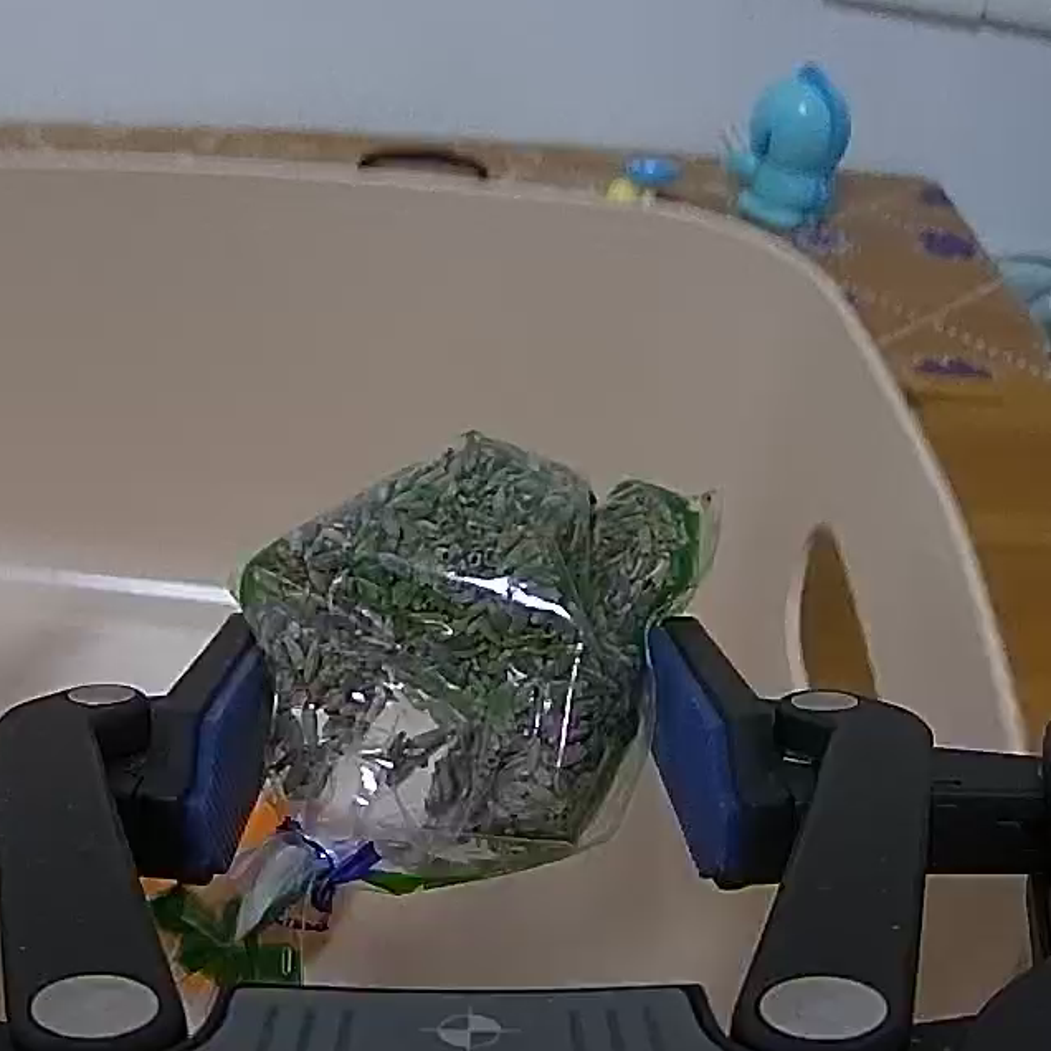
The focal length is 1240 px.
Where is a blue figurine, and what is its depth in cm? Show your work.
Pixel: (800, 123)
Edge pixels: (751, 117), (832, 182)
Size in the image = √((832 − 751)² + (182 − 117)²) = 104 px
Physical size ≈ 4.6 cm
Depth = focal length × physical size / size in the image = 1240 × 4.6 / 104 = 54.8 cm
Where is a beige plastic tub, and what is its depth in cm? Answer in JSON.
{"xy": [103, 375], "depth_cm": 28.1}
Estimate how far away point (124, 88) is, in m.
0.593
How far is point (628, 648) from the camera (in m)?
0.129
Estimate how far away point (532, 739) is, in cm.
12.1
